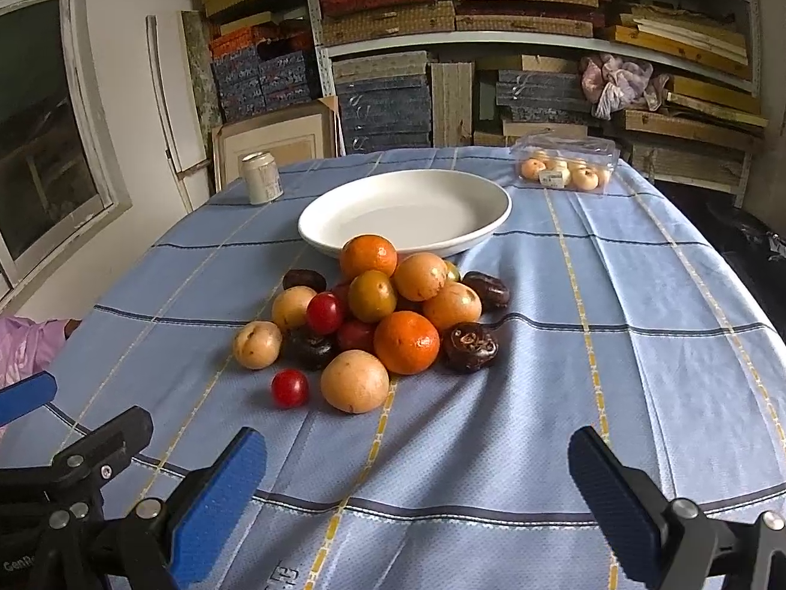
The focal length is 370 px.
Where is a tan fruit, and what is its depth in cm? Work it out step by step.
Pixel: (354, 381)
Edges: (332, 406), (379, 360)
Apparent span = √((379 - 332)² + (406 - 360)²) = 66 px
Physical span ≈ 4.5 cm
Distance from the camera = focal length · physical span / apparent span = 370 · 4.5 / 66 = 25.2 cm
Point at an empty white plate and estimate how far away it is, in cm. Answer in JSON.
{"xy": [404, 213], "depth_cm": 46.7}
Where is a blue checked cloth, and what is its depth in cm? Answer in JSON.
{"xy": [632, 318], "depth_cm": 28.8}
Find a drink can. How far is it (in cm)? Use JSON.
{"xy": [262, 175], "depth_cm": 55.7}
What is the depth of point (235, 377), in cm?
28.0
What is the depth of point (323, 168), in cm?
71.2
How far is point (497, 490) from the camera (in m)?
0.19
